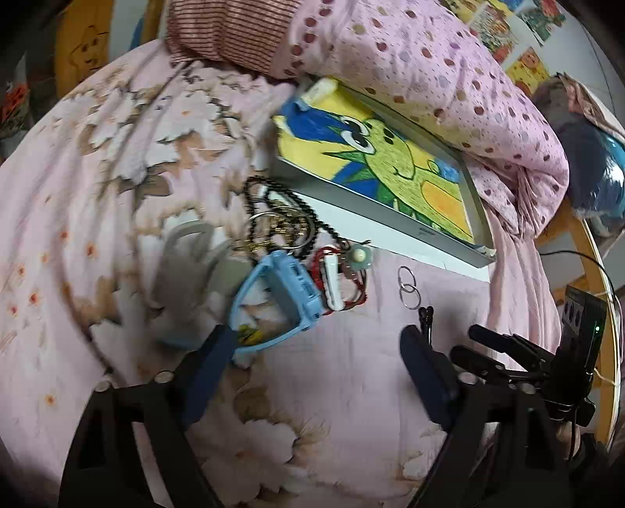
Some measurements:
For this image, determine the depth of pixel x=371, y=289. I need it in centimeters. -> Around 21.4 centimeters.
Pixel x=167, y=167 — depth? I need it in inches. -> Around 6.9 inches.
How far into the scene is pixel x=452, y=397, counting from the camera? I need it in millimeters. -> Around 61 millimeters.
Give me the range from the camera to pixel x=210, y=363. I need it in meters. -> Around 0.081 meters.
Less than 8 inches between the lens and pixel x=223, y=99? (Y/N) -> N.
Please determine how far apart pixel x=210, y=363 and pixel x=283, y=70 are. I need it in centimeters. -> Around 37.9 centimeters.
